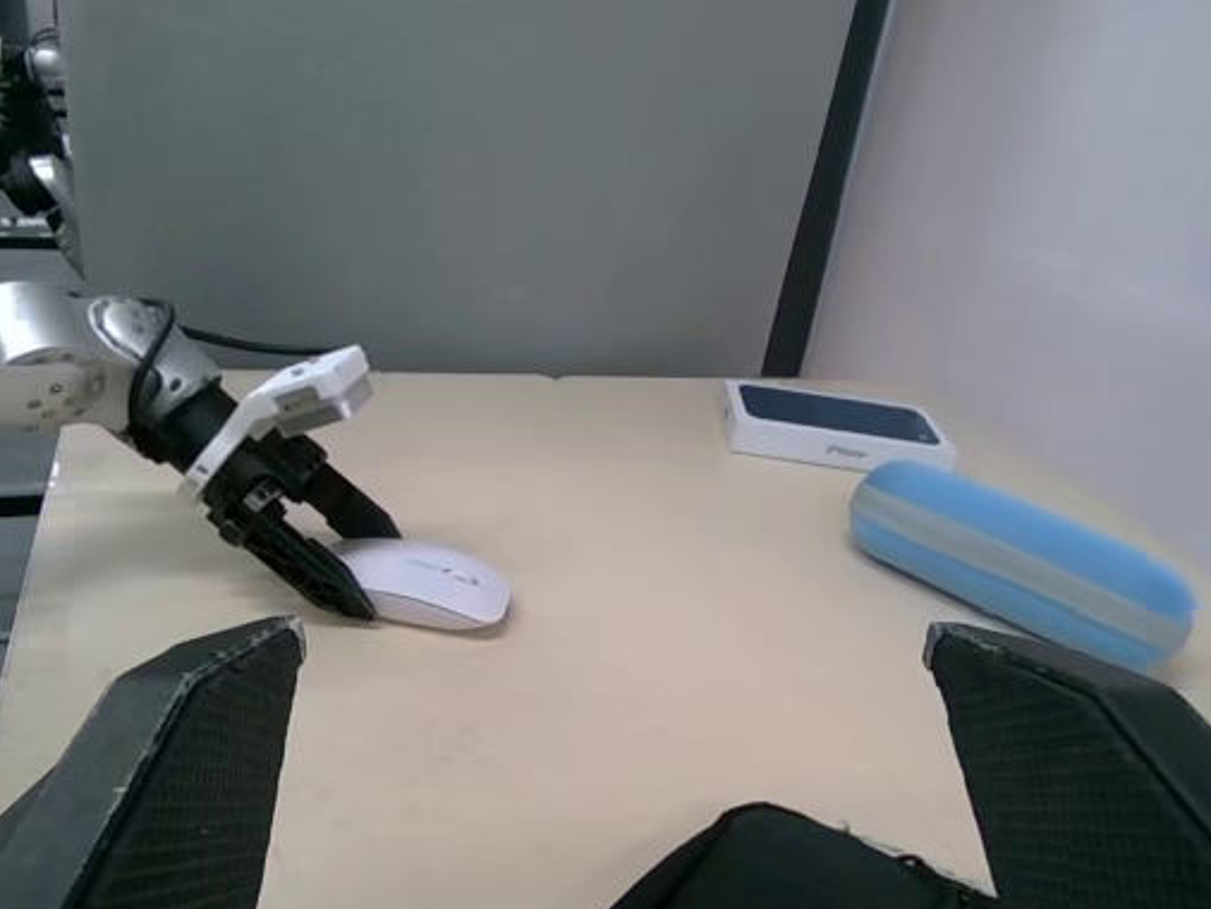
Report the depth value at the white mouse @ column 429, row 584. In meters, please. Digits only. 0.476
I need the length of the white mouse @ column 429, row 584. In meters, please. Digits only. 0.078
